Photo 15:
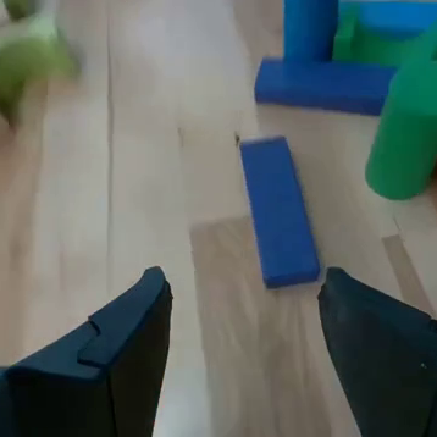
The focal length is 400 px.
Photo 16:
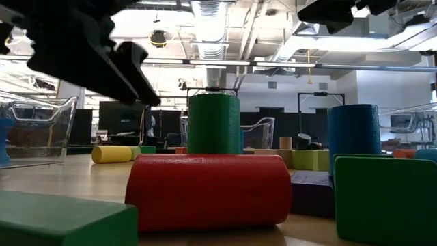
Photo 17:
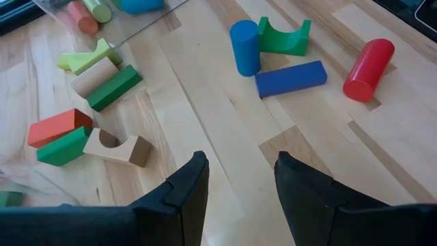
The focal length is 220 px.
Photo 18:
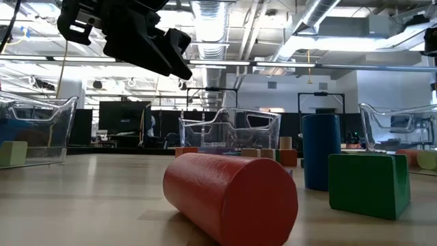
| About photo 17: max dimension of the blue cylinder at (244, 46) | 6.3 cm |
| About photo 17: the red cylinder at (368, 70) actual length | 6.9 cm |
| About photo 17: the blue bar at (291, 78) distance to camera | 24.3 cm |
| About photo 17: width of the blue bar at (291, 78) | 2.8 cm |
